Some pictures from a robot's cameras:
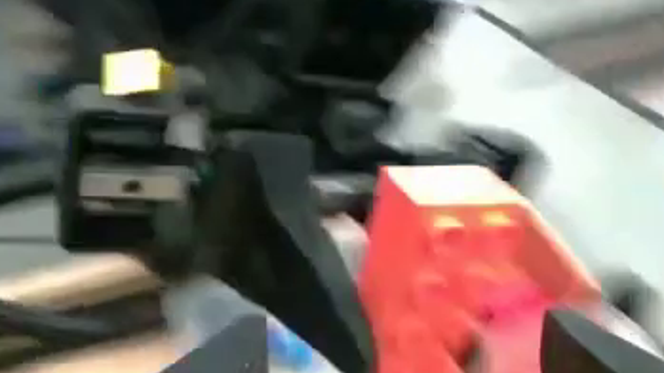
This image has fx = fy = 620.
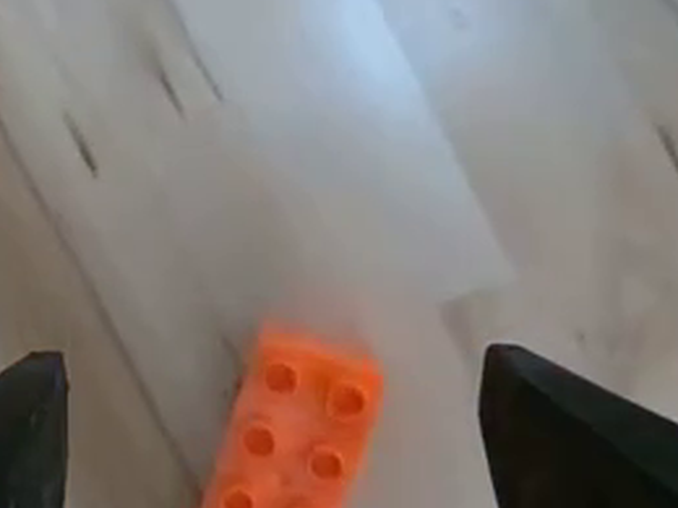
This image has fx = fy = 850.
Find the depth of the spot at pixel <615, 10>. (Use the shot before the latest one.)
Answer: 3.78 m
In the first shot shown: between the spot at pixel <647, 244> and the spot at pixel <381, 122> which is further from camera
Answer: the spot at pixel <647, 244>
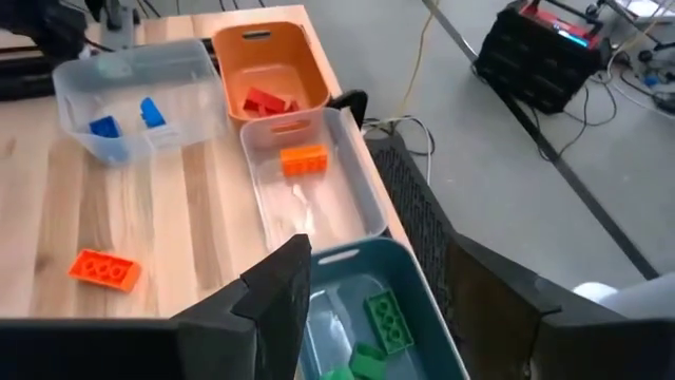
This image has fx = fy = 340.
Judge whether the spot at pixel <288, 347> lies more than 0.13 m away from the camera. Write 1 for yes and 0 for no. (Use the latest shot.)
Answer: 0
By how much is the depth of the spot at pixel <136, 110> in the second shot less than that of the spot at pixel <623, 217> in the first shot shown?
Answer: 1.87 m
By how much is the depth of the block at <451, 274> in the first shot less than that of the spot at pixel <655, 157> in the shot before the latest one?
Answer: 0.07 m
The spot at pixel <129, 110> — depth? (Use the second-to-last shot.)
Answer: 0.21 m
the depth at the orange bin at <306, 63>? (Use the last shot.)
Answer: 0.57 m
